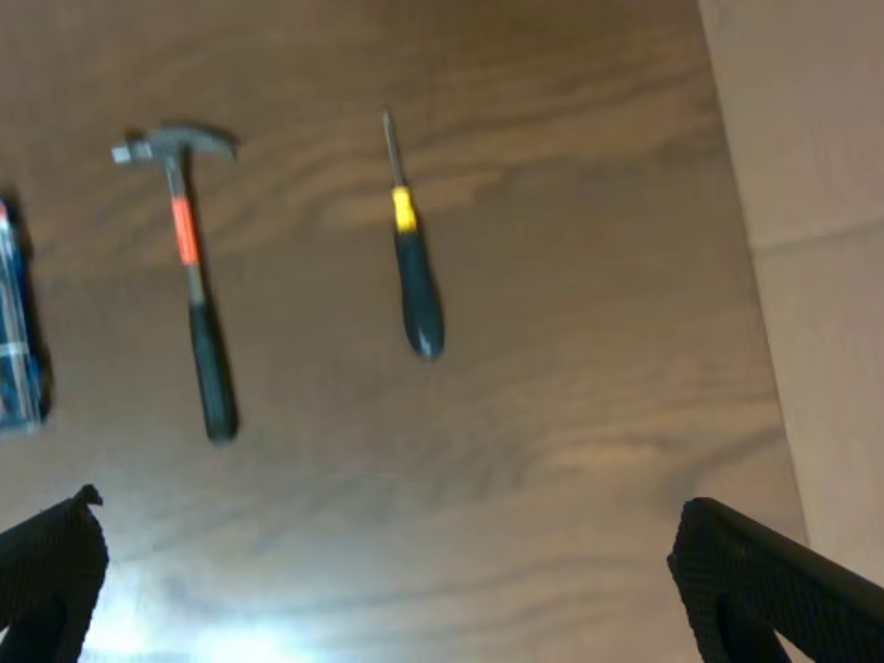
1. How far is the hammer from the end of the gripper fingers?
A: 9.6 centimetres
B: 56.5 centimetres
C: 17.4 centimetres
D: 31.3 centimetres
D
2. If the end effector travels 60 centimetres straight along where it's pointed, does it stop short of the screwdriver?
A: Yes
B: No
B
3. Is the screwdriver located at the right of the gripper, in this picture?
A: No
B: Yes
B
